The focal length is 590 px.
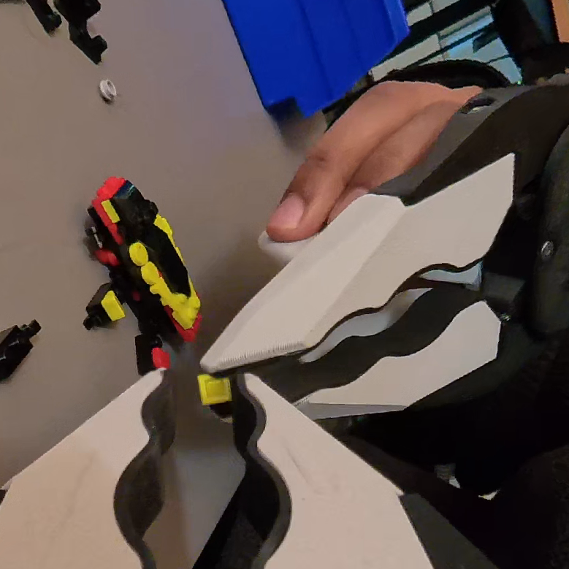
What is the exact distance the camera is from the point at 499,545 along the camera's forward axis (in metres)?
0.23

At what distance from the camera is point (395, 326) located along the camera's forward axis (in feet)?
0.63

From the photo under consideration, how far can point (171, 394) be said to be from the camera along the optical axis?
121 millimetres

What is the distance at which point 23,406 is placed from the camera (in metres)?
0.16

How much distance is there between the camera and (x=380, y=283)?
0.16 meters

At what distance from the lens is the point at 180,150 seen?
329mm

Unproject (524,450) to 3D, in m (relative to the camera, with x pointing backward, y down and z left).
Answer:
(-0.363, 0.106, -0.145)

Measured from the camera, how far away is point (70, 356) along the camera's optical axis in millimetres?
189

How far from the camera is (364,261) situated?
15.8 cm

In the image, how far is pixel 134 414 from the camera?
0.358ft
